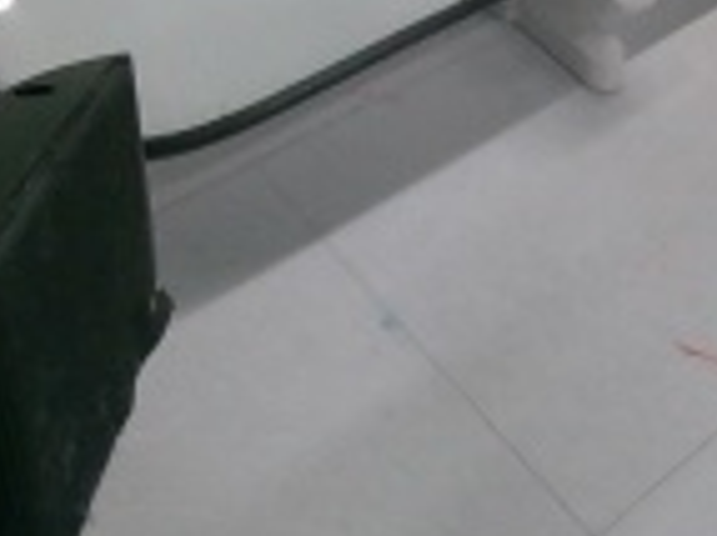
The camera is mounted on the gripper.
The estimated distance from the surface at [383, 127] to the surface at [523, 473] is 8 centimetres.
In camera coordinates, the surface at [513, 197] has a depth of 21 centimetres.
From the lens, the surface at [523, 473] is about 18 centimetres away.
From the lens, the surface at [689, 318] is about 20 centimetres away.
